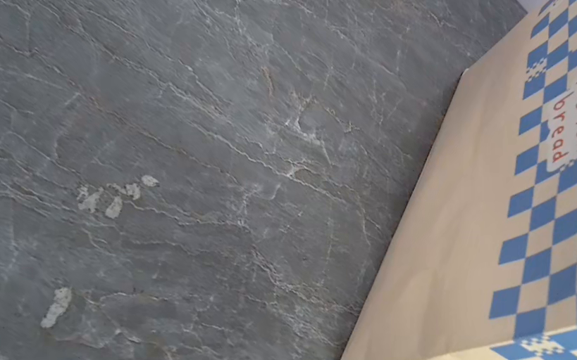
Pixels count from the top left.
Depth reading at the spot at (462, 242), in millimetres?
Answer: 207 mm
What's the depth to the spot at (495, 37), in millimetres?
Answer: 451 mm
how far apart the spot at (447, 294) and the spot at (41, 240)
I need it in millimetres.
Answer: 174 mm
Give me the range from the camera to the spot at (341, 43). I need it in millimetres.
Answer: 349 mm
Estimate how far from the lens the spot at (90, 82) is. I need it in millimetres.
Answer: 252 mm
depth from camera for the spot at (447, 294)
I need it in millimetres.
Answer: 194 mm
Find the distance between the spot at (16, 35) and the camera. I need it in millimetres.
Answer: 246 mm
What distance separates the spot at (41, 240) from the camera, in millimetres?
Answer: 212 mm
